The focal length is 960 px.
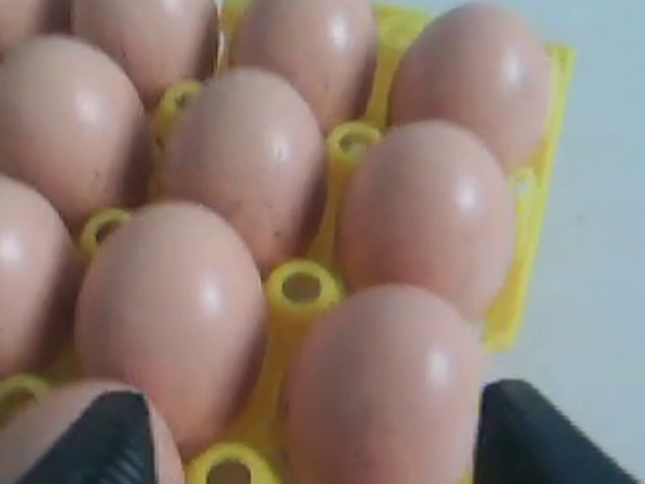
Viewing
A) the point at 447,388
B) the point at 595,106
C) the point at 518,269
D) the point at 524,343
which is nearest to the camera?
the point at 447,388

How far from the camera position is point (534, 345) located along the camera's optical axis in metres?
0.274

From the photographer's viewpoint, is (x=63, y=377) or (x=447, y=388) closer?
(x=447, y=388)

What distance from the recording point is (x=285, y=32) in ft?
0.816

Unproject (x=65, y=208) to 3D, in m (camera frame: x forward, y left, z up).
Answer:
(0.234, 0.063, 0.008)

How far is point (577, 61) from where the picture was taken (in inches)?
13.66

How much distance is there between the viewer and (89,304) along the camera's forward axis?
0.653 feet

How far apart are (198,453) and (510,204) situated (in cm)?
8.8

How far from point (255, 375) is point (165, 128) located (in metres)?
0.077

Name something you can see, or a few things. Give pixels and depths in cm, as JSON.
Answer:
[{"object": "brown eggs", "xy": [177, 306], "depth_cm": 19.3}, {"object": "yellow tray", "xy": [230, 481], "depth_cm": 20.0}]

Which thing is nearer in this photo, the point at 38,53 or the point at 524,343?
the point at 38,53

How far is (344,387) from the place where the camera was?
188 mm

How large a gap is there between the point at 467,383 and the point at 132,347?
0.066 metres

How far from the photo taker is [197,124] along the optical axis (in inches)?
8.79

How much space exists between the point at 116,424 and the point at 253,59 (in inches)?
6.47

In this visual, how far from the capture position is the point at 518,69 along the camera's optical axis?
0.243 metres

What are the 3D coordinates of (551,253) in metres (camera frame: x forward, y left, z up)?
(0.294, -0.069, -0.003)

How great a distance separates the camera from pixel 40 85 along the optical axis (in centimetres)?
22.8
